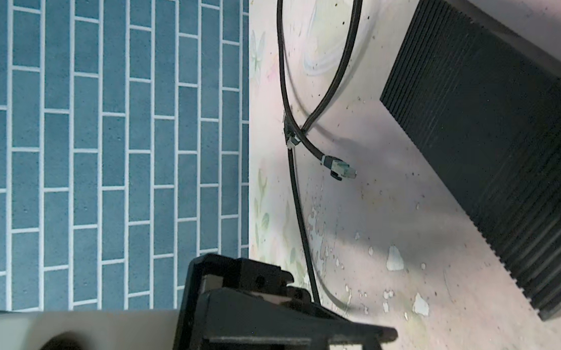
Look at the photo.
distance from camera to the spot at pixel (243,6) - 0.739 meters
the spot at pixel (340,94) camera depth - 0.315 meters
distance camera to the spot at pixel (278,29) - 0.483 meters
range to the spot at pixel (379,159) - 0.254 meters
